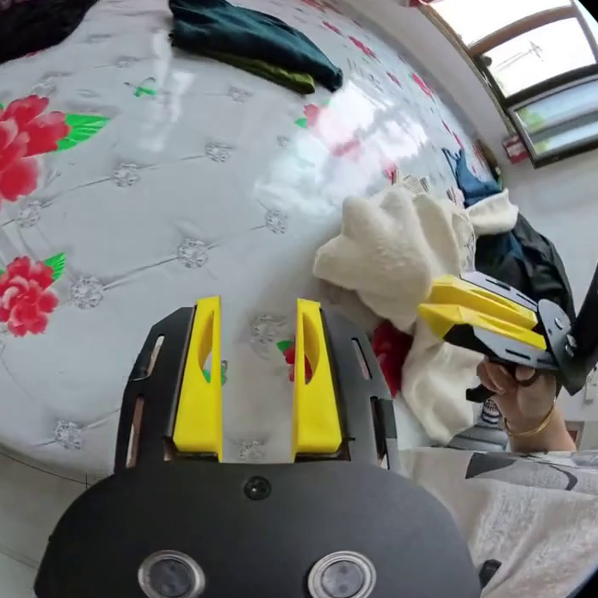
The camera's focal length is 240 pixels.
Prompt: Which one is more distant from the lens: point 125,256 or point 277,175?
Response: The farther one is point 277,175.

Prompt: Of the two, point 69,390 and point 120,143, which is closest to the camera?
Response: Point 69,390 is nearer.

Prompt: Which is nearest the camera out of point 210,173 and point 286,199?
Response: Going with point 210,173.

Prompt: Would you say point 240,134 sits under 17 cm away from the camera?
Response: No.

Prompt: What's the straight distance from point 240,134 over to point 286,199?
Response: Close to 10.9 cm.

